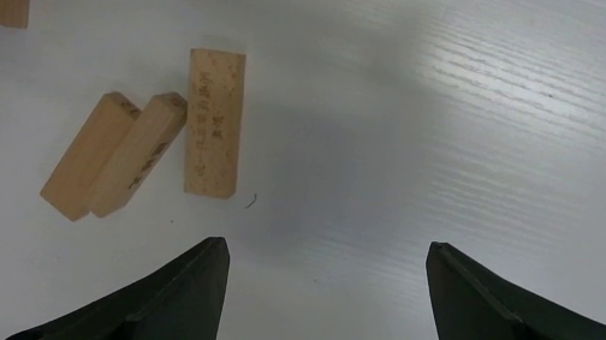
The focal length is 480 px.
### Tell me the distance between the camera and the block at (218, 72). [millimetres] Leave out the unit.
232

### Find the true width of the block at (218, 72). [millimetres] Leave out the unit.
26

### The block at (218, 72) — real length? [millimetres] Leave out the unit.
74

